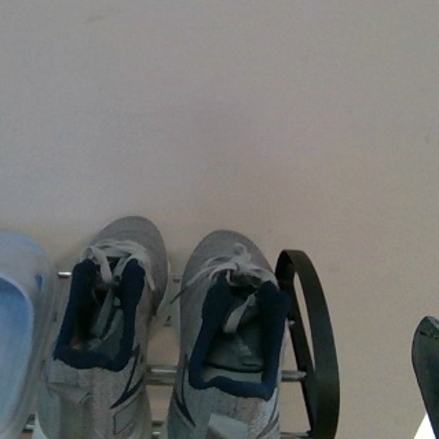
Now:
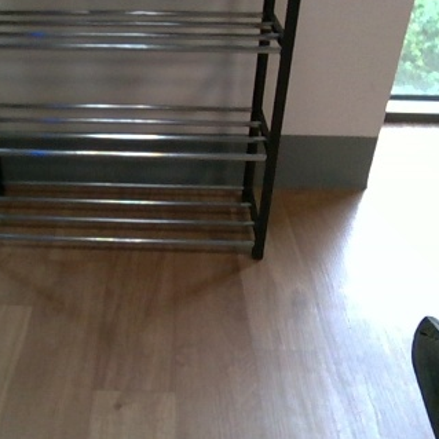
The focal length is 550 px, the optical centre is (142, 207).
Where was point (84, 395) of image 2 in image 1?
hidden
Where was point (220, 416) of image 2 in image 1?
hidden
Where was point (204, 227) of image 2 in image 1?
hidden
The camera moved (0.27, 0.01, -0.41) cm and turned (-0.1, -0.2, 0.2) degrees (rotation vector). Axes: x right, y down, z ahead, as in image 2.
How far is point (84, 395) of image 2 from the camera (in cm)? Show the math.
Same point in image 1: hidden, so can't triangulate
Depth by eye ~ 69.8 cm
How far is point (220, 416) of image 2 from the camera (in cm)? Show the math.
Same point in image 1: hidden, so can't triangulate
Depth by eye ~ 67.3 cm
